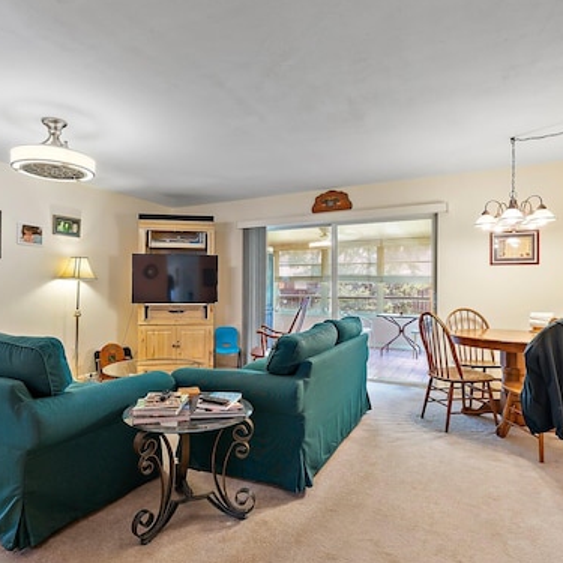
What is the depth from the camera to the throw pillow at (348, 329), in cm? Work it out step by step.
Edge pixels: (336, 331), (362, 322)
Physical size across the line of sight ≈ 21.4 cm
Apparent size = √((362 - 336)² + (331 - 322)²) = 28 px
Focal length ≈ 400 px
Distance from the camera = focal length × physical size / apparent size = 400 × 21.4 / 28 = 305.7 cm
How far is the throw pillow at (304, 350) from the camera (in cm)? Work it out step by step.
Edge pixels: (266, 370), (334, 325)
Physical size across the line of sight ≈ 45.0 cm
Apparent size = √((334 - 266)² + (370 - 325)²) = 82 px
Distance from the camera = focal length × physical size / apparent size = 400 × 45.0 / 82 = 219.5 cm
